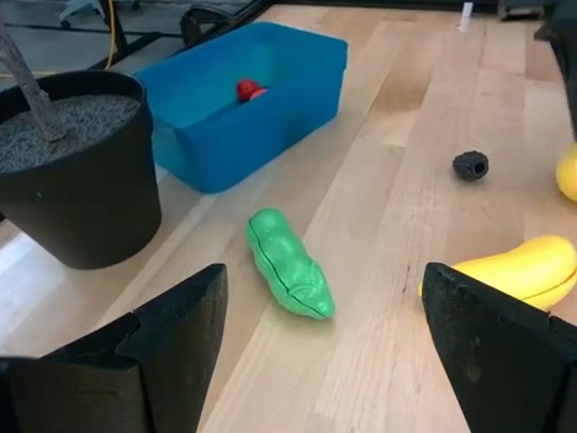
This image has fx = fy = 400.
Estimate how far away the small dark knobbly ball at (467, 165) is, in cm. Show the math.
True span ≈ 2.4 cm
Edge pixels: (453, 165), (487, 165)
Span in the image = 487 - 453 = 34 px
Distance from the camera = focal length * true span / span in the image = 400 * 2.4 / 34 = 28.2 cm
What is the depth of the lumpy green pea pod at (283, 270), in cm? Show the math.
True span ≈ 2.9 cm
Edge pixels: (266, 281), (309, 256)
Span in the image = sqrt((309 - 266)^2 + (281 - 256)^2) = 50 px
Distance from the camera = focal length * true span / span in the image = 400 * 2.9 / 50 = 23.2 cm
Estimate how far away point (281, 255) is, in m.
0.232
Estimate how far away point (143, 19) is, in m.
3.310
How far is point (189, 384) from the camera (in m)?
0.082
